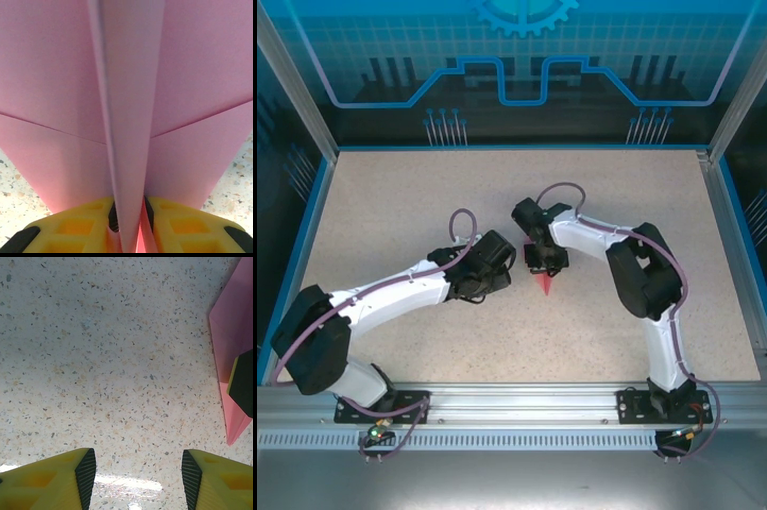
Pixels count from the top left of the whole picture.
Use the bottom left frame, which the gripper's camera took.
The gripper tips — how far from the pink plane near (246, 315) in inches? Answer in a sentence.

Measured at the fingertips, my distance to the pink plane near (246, 315) is 7.7 inches.

